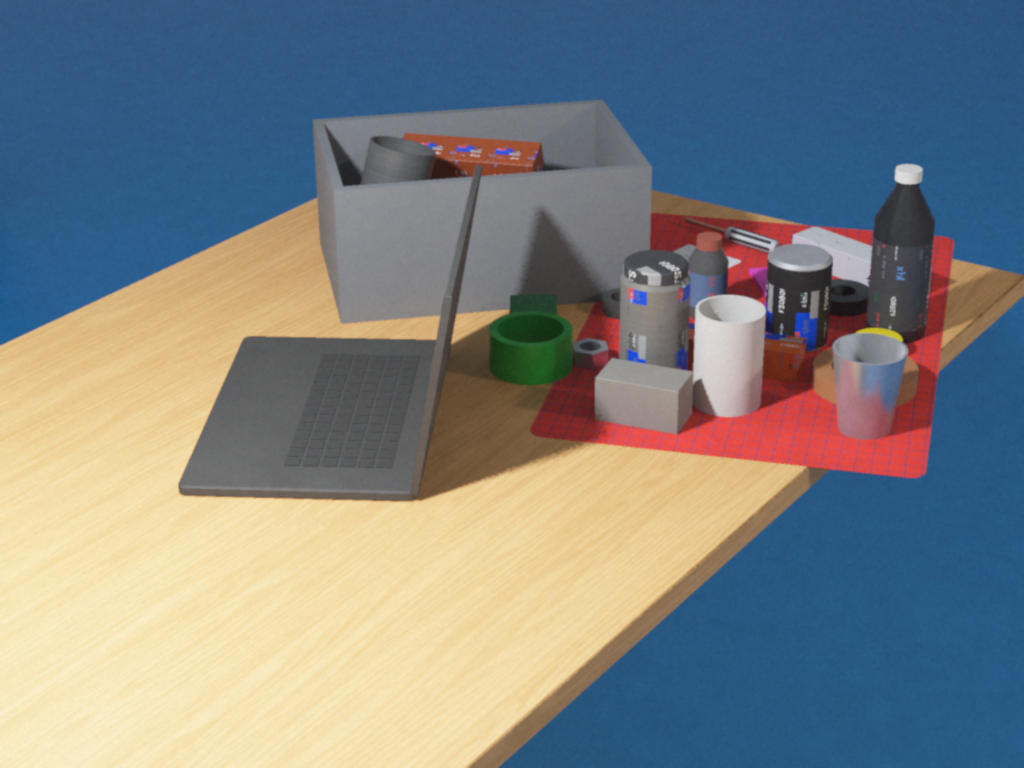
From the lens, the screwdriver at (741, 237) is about 2.51 metres away.
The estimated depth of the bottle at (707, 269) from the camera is 2.28 metres.
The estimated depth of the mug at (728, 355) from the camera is 2.06 metres.
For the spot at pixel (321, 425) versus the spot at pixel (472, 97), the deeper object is the spot at pixel (472, 97).
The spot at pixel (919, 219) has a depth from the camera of 2.19 metres.
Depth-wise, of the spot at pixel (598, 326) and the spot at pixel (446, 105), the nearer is the spot at pixel (598, 326).
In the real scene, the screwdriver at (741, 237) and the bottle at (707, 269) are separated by 0.24 metres, point to point.
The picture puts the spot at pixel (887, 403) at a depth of 2.02 metres.
